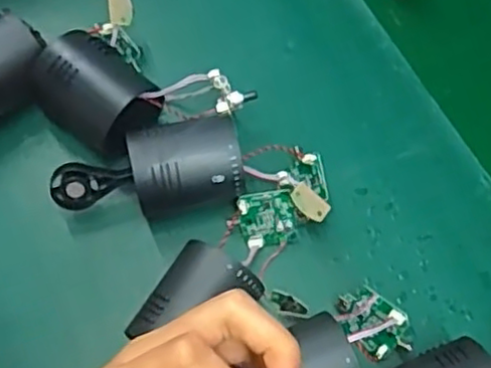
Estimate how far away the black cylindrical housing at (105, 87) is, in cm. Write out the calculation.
Endpoints: (49, 41), (144, 128)
Physical size: about 8.4 cm
Apparent size = sqrt((144 - 49)^2 + (128 - 41)^2) = 129 px
Focal length: about 680 px
Depth = focal length * physical size / apparent size = 680 * 8.4 / 129 = 44.3 cm
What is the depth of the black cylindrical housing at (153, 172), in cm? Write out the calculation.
Endpoints: (54, 202), (240, 147)
Physical size: about 12.0 cm
Apparent size = sqrt((240 - 54)^2 + (202 - 147)^2) = 194 px
Depth = focal length * physical size / apparent size = 680 * 12.0 / 194 = 42.1 cm
